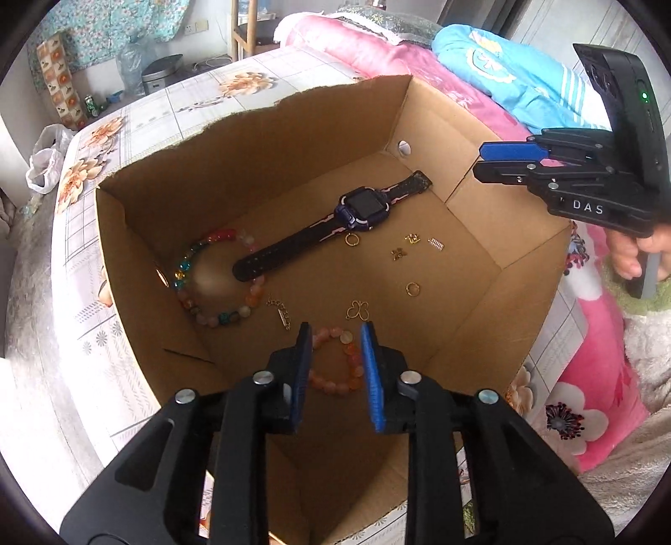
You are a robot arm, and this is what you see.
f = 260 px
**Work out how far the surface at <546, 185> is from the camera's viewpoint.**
Its depth is about 0.112 m.

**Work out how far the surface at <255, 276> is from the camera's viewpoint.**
Its depth is about 0.199 m.

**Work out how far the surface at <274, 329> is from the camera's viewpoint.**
Its depth is about 0.192 m.

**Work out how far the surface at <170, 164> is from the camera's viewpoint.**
Its depth is about 0.130 m.

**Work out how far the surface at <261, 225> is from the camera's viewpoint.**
Its depth is about 0.227 m.

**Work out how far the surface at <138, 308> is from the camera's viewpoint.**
Its depth is about 0.094 m.

